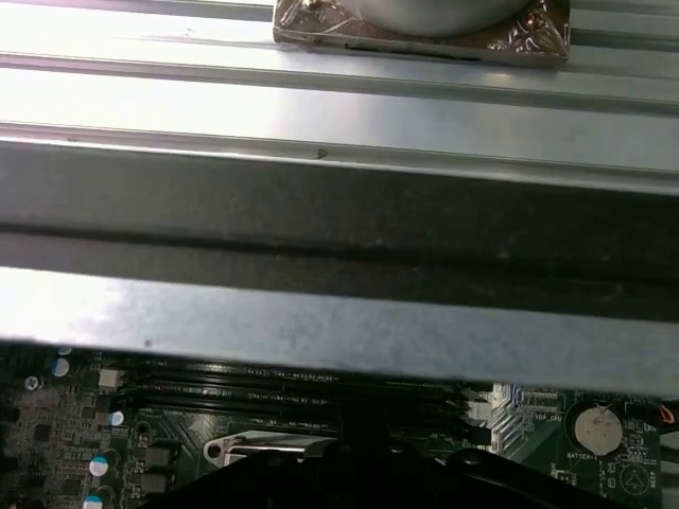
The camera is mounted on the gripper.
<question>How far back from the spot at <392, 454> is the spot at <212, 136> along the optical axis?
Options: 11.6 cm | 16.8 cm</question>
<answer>11.6 cm</answer>
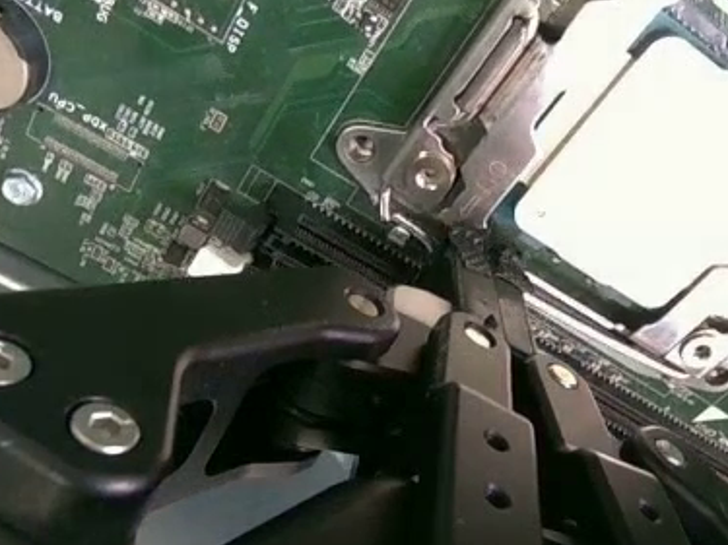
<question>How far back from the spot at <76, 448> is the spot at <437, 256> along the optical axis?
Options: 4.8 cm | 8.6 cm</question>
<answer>8.6 cm</answer>
